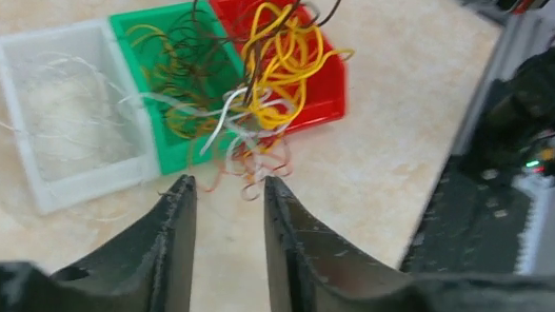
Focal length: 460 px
**Question:** Would moving the gripper ahead by 61 cm carry its fingertips past the red plastic bin at (236, 6)? Yes or no?
**Answer:** yes

**Question:** Toward the white bin at (86, 150) in the image: is the red plastic bin at (236, 6) moved up or down?
**Answer:** down

**Question:** The red plastic bin at (236, 6) is fixed in place; which horizontal direction should the white bin at (86, 150) be shifted to reach it?
**Answer:** right

**Question:** Would a 10 cm advance along the gripper axis move the fingertips beyond the level of the white bin at (86, 150)? Yes or no?
**Answer:** no

